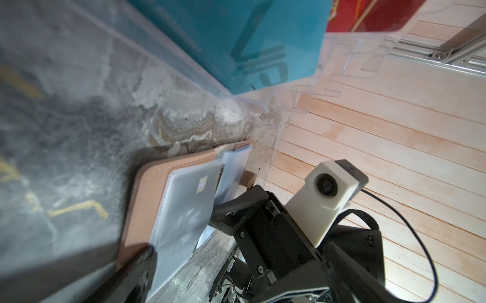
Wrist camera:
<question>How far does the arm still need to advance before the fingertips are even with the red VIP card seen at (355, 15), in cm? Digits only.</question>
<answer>2.8</answer>
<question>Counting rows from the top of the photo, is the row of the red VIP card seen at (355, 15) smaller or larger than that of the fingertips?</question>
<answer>smaller</answer>
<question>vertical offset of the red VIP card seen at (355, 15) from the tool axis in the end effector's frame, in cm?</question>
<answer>10.5 up</answer>
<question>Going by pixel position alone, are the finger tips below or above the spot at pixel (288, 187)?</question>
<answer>below</answer>
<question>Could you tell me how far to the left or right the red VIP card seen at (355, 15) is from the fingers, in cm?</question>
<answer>5.0 right</answer>
